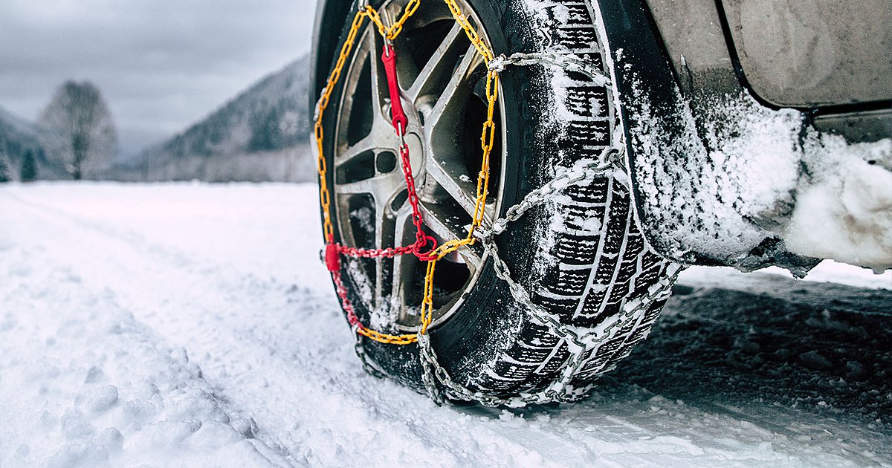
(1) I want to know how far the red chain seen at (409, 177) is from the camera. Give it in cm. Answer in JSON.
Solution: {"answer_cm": 102.1}
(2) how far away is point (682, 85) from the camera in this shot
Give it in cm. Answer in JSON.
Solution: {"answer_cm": 77.3}
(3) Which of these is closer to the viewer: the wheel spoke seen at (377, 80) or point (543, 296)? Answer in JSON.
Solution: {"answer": "point (543, 296)"}
